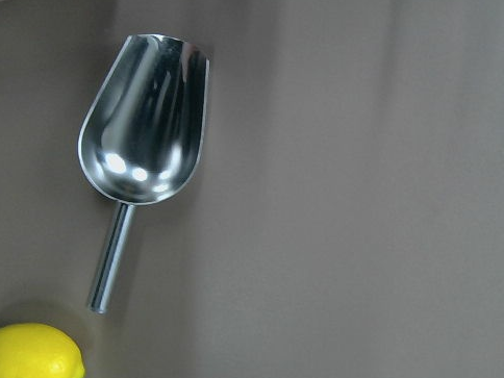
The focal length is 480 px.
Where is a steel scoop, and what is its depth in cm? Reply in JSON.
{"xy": [141, 132], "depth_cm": 41.6}
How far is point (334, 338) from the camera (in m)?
0.480
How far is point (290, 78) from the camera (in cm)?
44.1
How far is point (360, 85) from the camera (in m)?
0.443
